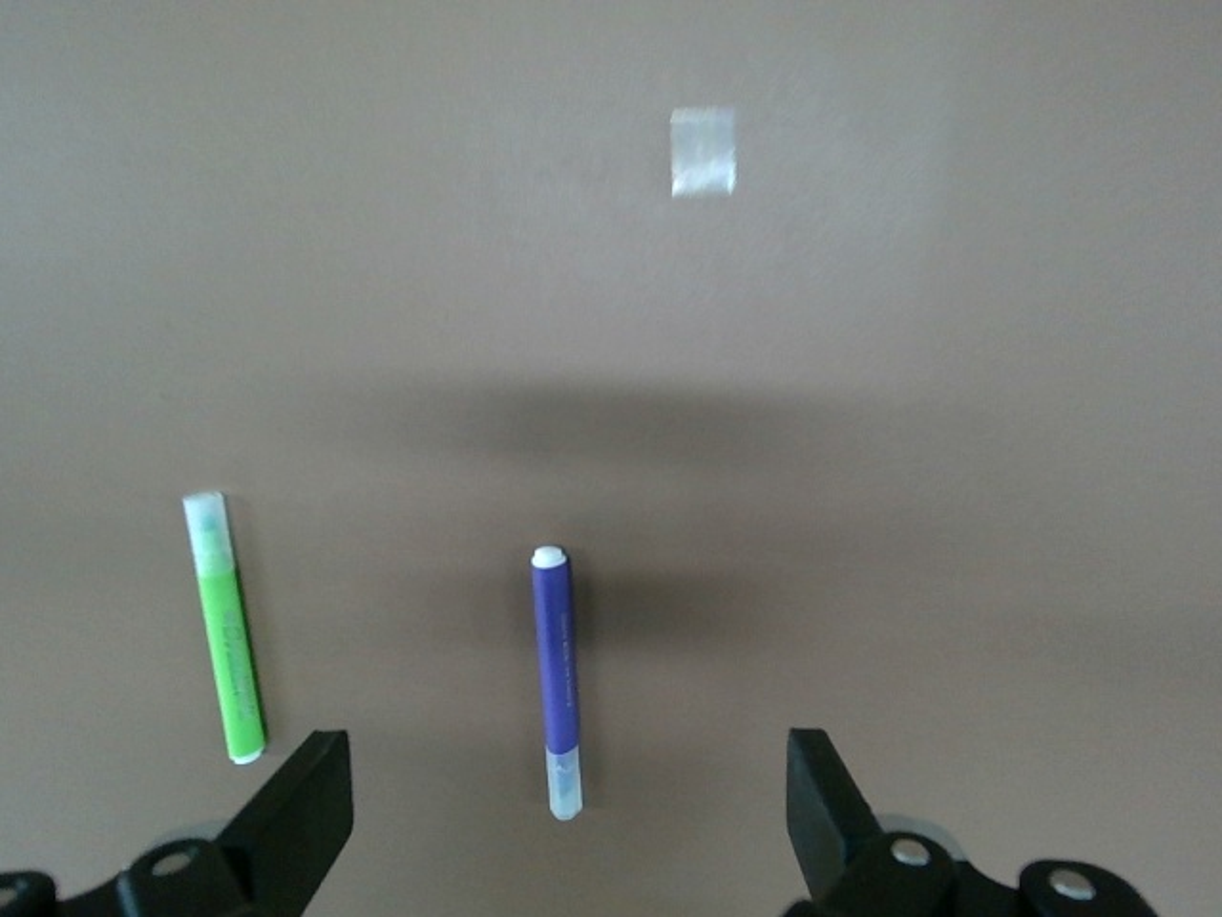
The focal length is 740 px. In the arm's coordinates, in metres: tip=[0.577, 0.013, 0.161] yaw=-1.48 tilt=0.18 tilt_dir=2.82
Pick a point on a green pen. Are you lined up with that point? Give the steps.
Green pen: at (228, 627)
Where the gripper would land: (619, 516)
Gap right in the image ≈ -0.179 m
Gap up in the image ≈ -0.051 m
Image right, in the arm's axes = (cos(yaw), sin(yaw)) = (cos(-1.48), sin(-1.48)) = (0.091, -0.996)
Image up, in the arm's axes = (-sin(yaw), cos(yaw)) = (0.996, 0.091)
Move = gap right × image right + gap up × image up = -0.179 × (0.091, -0.996) + (-0.051) × (0.996, 0.091) = (-0.067, 0.174) m
Goal = tip + move = (0.577, 0.013) + (-0.067, 0.174) = (0.510, 0.187) m
Length of the move = √((-0.067)² + 0.174²) = 0.186 m
Lined up (within 0.02 m)? 0.186 ≥ 0.02, so no
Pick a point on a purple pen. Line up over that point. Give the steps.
Purple pen: at (558, 679)
Where the gripper would land: (619, 516)
Gap right in the image ≈ -0.028 m
Gap up in the image ≈ -0.075 m
Image right, in the arm's axes = (cos(yaw), sin(yaw)) = (cos(-1.48), sin(-1.48)) = (0.091, -0.996)
Image up, in the arm's axes = (-sin(yaw), cos(yaw)) = (0.996, 0.091)
Move = gap right × image right + gap up × image up = -0.028 × (0.091, -0.996) + (-0.075) × (0.996, 0.091) = (-0.077, 0.021) m
Goal = tip + move = (0.577, 0.013) + (-0.077, 0.021) = (0.500, 0.034) m
Length of the move = √((-0.077)² + 0.021²) = 0.080 m
Lined up to begin with (within 0.02 m)? 0.080 ≥ 0.02, so no
